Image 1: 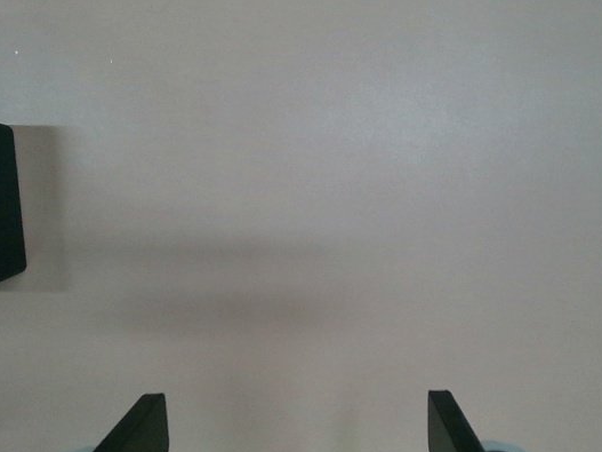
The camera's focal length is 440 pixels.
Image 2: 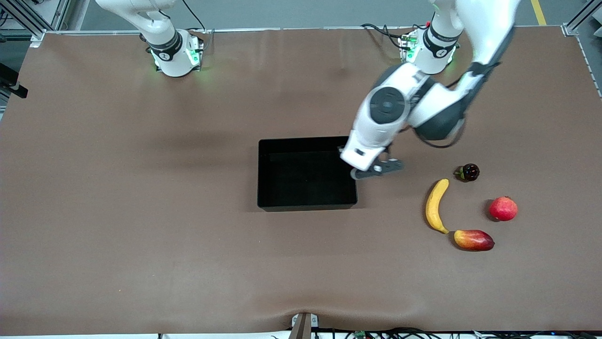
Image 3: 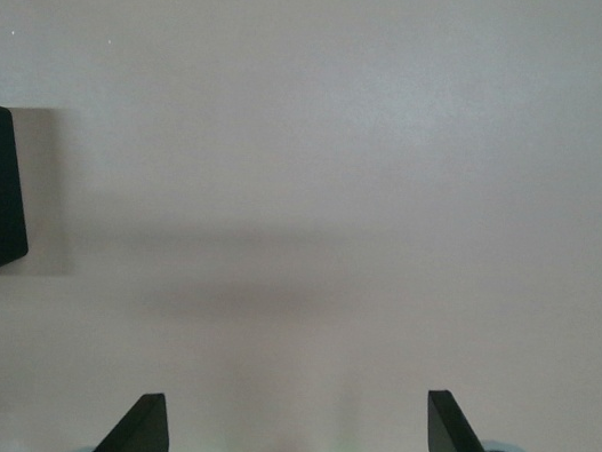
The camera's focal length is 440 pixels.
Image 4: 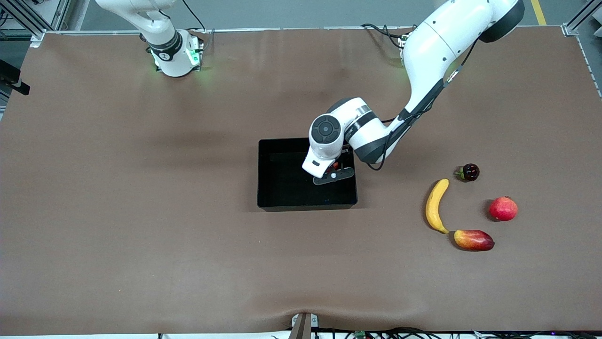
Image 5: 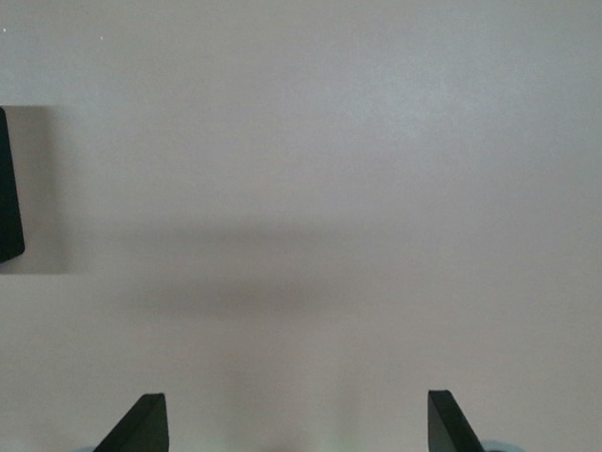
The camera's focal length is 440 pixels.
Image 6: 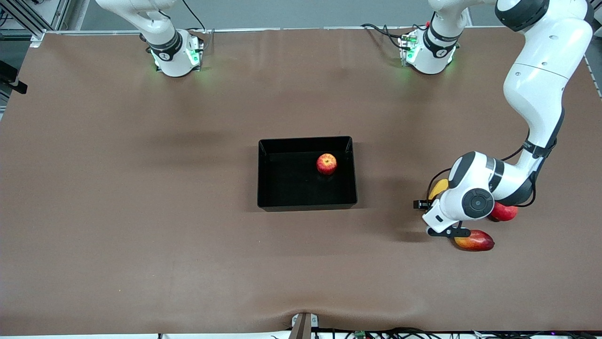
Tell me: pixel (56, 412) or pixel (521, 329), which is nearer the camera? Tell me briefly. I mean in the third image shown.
Pixel (521, 329), by the look of it.
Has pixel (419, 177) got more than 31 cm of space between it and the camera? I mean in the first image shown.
yes
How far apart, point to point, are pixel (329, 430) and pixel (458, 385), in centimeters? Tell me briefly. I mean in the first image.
Looks like 21.6 cm.
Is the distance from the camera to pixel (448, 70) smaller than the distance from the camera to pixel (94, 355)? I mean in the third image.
yes
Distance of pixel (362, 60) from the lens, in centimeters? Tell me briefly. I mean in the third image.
That's 60.9 cm.
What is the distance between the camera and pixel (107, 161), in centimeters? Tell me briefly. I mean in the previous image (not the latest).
Estimated at 66.9 cm.
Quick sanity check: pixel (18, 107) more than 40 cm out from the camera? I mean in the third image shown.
yes
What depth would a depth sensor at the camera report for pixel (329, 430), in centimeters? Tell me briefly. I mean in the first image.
Depth: 69.3 cm.
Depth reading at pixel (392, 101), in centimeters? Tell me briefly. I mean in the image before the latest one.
It's 61.1 cm away.
